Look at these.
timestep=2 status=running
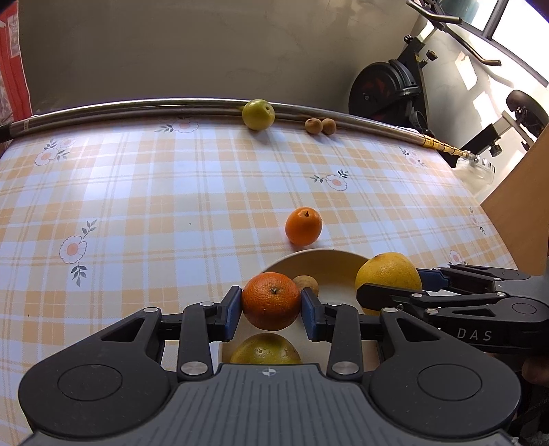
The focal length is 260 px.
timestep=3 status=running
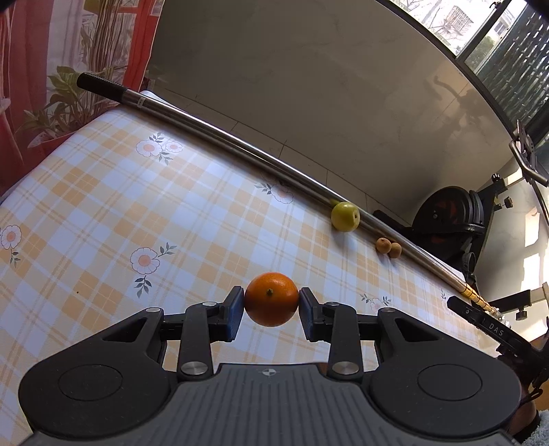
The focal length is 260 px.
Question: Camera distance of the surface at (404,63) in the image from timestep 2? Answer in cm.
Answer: 91.2 centimeters

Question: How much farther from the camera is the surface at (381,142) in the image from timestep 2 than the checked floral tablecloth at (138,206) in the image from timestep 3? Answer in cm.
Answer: 18.5 centimeters

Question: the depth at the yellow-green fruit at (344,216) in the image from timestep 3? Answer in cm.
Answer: 38.1 centimeters

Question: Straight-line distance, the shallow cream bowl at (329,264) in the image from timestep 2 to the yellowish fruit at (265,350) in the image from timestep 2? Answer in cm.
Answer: 10.8 centimeters

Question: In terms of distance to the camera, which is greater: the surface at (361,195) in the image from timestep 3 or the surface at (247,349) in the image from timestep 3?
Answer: The surface at (361,195) in the image from timestep 3

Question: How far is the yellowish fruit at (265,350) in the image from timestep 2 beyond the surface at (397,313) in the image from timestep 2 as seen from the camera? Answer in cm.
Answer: 5.6 centimeters

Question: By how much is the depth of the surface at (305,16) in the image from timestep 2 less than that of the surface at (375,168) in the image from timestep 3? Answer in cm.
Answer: 43.4 centimeters

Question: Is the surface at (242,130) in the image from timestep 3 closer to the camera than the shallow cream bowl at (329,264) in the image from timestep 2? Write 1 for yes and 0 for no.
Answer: 0

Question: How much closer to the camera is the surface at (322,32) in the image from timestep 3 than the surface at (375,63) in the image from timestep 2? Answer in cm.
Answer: 14.7 centimeters

